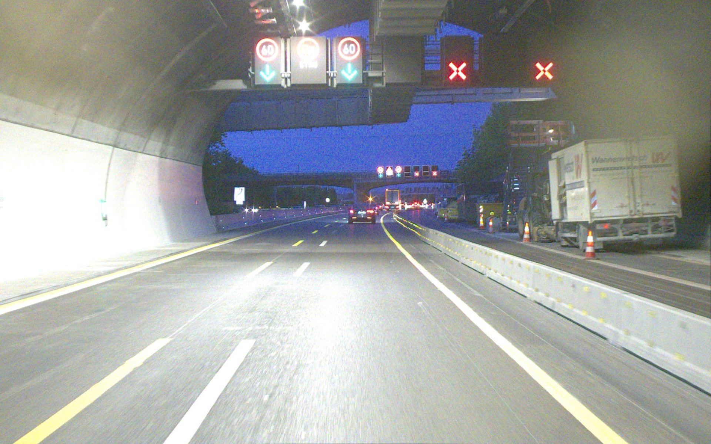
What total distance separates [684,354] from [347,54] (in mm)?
29889

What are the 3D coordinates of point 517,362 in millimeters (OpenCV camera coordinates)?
(1566, 1373, 12062)

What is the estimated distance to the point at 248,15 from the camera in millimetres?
35653

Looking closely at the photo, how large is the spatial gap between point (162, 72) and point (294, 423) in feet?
84.6

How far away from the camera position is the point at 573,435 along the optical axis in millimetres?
8431

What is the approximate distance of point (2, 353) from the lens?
1272 cm

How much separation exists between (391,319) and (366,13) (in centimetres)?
2853

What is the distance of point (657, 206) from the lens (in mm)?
35009

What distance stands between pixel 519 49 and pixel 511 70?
70 centimetres

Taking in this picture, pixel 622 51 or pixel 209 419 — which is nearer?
pixel 209 419

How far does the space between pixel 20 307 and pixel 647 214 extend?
21515 millimetres

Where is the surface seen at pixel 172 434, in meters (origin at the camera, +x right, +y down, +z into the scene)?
(-1.17, 1.40, 8.23)

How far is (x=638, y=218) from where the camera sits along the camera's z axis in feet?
115

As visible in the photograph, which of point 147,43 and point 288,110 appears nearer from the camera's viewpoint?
point 147,43

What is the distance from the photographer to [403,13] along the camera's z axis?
32.2m

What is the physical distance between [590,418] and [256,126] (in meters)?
52.2

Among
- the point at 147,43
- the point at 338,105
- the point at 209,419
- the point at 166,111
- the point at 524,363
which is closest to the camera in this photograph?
the point at 209,419

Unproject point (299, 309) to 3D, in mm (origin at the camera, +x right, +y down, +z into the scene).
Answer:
(-756, 1297, 17905)

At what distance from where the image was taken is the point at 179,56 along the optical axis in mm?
33988

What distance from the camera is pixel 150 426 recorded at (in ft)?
28.2

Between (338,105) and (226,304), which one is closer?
(226,304)

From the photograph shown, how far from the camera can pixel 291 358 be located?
40.8ft

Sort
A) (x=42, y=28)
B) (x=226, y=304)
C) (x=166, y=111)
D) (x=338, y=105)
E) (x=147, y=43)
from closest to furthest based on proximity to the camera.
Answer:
1. (x=226, y=304)
2. (x=42, y=28)
3. (x=147, y=43)
4. (x=166, y=111)
5. (x=338, y=105)
